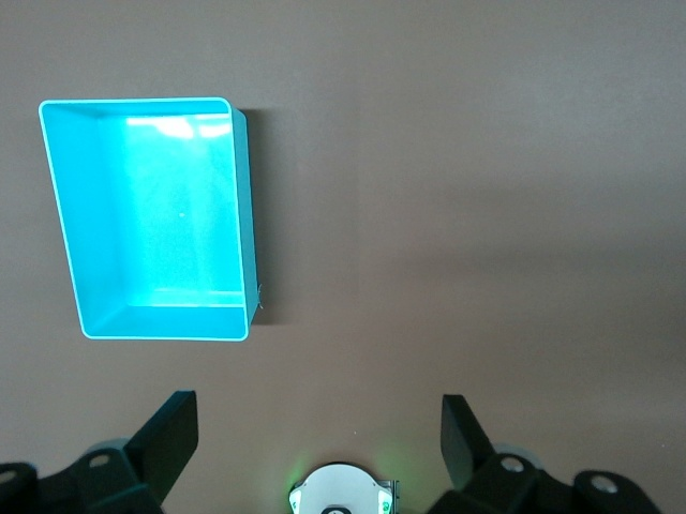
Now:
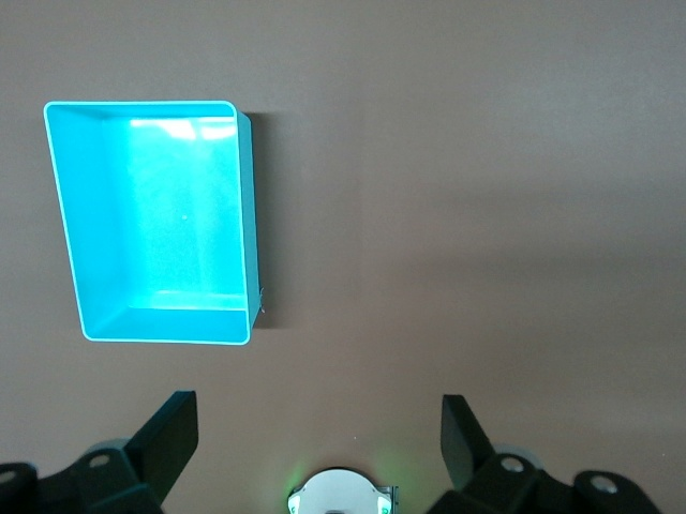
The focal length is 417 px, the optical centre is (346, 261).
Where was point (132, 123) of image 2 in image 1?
[128, 122]
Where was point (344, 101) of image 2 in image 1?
[339, 96]
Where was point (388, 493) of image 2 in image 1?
[389, 487]
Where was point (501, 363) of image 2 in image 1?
[500, 357]
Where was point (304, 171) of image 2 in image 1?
[301, 167]
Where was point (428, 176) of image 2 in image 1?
[424, 170]
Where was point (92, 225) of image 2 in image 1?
[90, 223]
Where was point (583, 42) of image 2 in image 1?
[578, 33]
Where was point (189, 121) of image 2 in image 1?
[184, 119]
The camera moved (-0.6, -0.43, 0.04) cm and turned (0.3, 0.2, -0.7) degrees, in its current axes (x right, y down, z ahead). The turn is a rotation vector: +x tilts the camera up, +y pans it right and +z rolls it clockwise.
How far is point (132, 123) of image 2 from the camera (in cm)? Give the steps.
In image 1: (128, 122)
Lens distortion: small
Corrected for the turn = (128, 122) rotated by (-0.3, -0.2, 0.7) degrees = (128, 122)
Parallax in x = 128 - 132 = -4 px, too small to triangulate
Estimated depth ≈ 60.2 cm
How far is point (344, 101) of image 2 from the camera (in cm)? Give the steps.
In image 1: (339, 96)
Lens distortion: small
Corrected for the turn = (339, 96) rotated by (-0.3, -0.2, 0.7) degrees = (340, 98)
Parallax in x = 340 - 344 = -4 px, too small to triangulate
Estimated depth ≈ 58.1 cm
